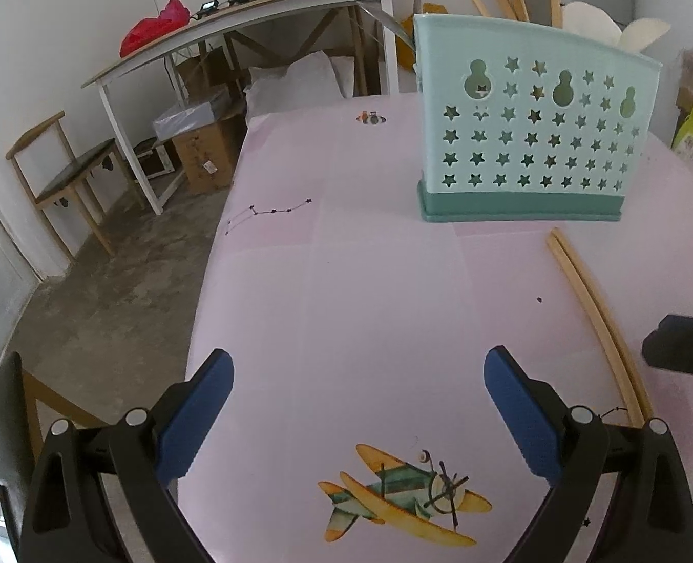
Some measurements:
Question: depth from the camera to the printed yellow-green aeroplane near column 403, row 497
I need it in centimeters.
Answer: Its depth is about 11.2 cm.

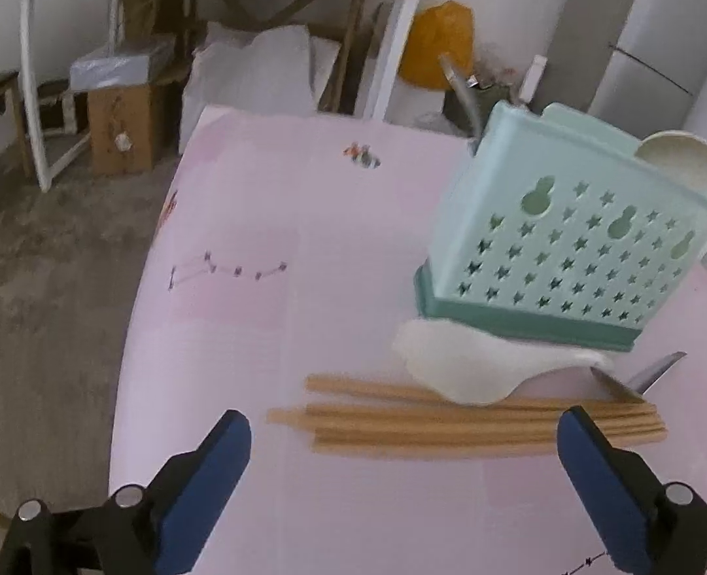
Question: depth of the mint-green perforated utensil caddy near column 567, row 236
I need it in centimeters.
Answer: Its depth is about 19.7 cm.

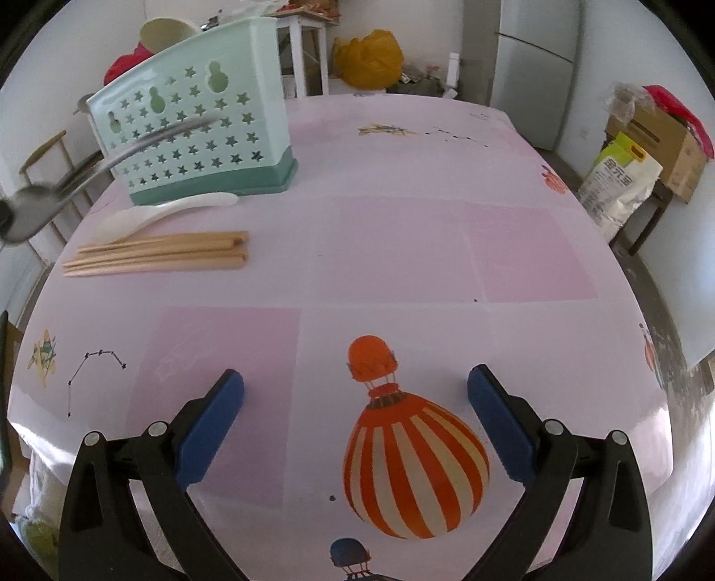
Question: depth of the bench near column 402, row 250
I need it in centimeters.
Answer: Its depth is about 15.3 cm.

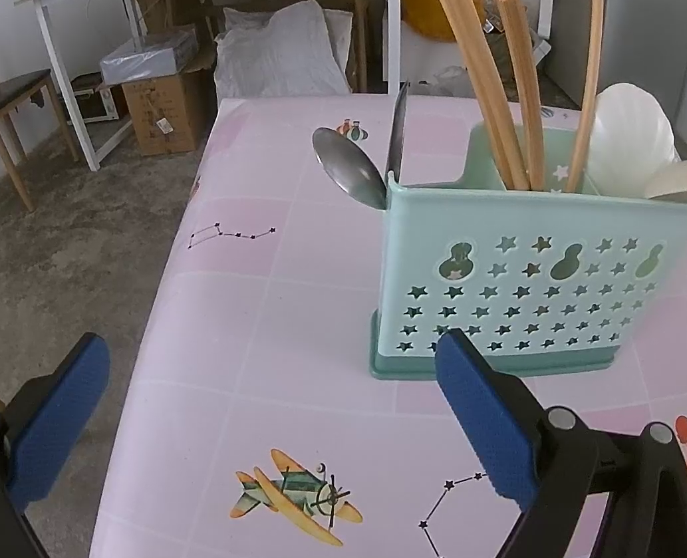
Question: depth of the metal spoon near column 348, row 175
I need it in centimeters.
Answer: Its depth is about 16.7 cm.

